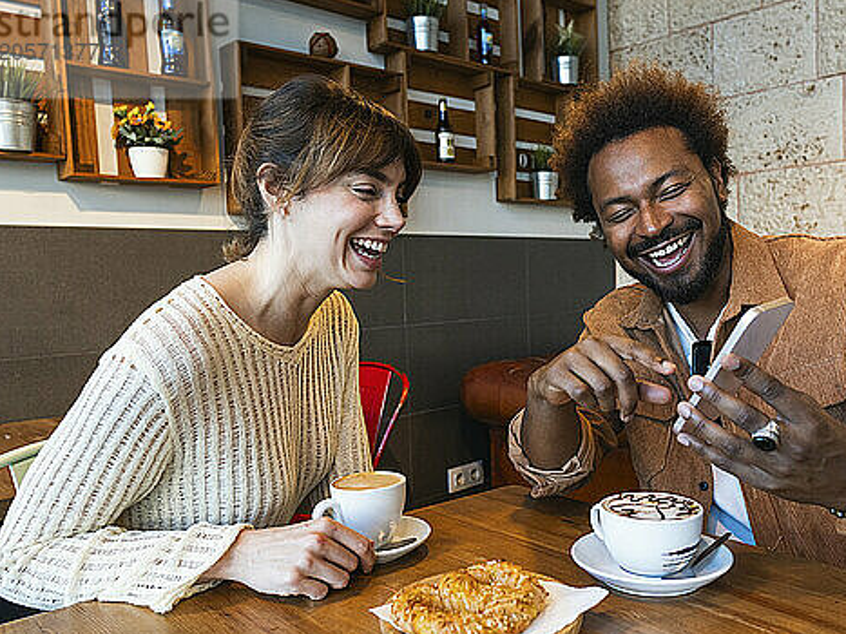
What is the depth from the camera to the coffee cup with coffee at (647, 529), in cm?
90.3
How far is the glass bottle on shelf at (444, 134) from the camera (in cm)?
326.2
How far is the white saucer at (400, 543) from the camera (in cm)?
110.5
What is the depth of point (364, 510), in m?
1.029
